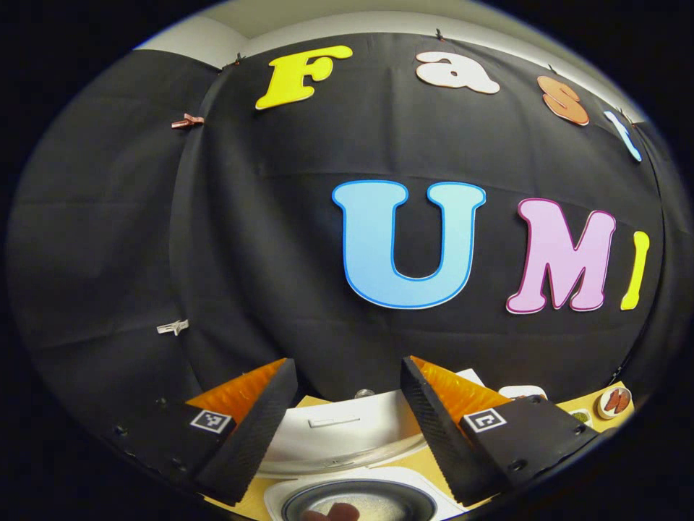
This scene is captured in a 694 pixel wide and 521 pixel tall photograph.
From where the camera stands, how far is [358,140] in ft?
1.536

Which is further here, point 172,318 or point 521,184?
point 172,318

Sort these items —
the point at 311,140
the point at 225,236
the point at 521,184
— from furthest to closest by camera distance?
the point at 225,236 > the point at 311,140 > the point at 521,184

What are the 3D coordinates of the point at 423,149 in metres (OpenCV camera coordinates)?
(0.171, -0.279, 0.439)

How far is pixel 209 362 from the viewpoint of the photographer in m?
0.609

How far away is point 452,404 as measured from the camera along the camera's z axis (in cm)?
8.2

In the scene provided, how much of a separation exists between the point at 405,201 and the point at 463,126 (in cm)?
26.9

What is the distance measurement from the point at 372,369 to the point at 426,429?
0.479 meters

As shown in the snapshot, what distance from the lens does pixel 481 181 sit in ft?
1.366

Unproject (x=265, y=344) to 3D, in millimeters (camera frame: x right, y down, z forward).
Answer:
(-229, 270, 585)

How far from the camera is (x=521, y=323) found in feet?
1.361

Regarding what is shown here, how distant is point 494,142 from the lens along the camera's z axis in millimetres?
394

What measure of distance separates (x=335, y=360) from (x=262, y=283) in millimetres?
288

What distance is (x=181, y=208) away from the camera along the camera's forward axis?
0.557 meters

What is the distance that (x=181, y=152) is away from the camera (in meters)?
0.529

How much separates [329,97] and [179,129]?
503mm

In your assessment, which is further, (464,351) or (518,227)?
(464,351)
